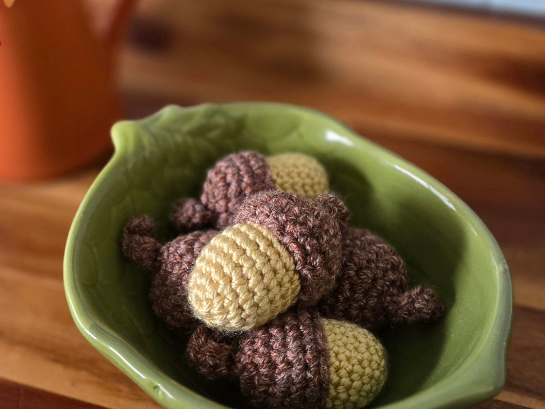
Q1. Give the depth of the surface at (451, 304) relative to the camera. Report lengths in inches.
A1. Roughly 17.4 in.

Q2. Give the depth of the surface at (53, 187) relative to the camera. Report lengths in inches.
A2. Roughly 23.1 in.

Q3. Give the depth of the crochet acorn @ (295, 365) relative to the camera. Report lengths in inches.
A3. Roughly 16.0 in.

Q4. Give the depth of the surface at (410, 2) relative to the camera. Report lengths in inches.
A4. Roughly 23.6 in.

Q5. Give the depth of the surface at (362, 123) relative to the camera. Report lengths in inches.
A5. Roughly 24.2 in.

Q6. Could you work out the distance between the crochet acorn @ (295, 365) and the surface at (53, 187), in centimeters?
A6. Straight line: 23.2 cm.

